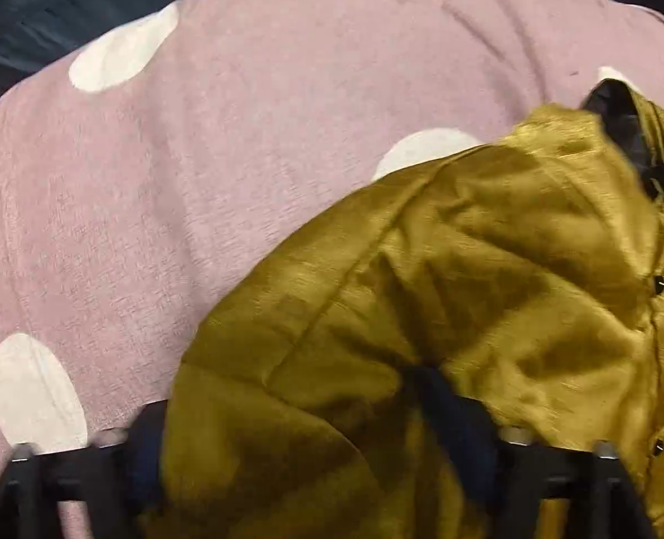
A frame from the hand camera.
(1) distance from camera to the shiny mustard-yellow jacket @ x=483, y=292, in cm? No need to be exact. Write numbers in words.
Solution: twelve centimetres
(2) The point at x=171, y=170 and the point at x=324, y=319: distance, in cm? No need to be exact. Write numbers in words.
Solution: ten centimetres
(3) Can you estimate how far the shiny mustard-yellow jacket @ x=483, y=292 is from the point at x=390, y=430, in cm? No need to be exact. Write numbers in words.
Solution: six centimetres
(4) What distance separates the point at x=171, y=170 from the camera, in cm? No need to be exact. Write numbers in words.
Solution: fifteen centimetres
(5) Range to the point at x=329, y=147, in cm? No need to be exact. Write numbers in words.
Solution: fifteen centimetres
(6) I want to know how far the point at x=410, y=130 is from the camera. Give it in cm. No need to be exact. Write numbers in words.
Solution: sixteen centimetres
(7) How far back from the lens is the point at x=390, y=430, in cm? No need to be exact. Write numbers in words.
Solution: eleven centimetres
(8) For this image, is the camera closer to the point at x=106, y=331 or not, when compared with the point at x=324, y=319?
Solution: nope
